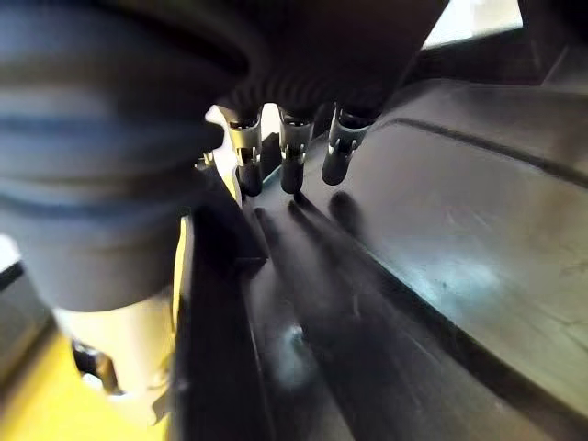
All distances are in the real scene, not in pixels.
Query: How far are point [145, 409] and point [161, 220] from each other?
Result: 6.0 cm
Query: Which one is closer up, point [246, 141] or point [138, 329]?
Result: point [138, 329]
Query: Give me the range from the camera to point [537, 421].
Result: 6.3 cm
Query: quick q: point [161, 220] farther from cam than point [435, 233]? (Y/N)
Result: N
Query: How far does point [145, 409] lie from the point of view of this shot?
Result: 8.4 cm
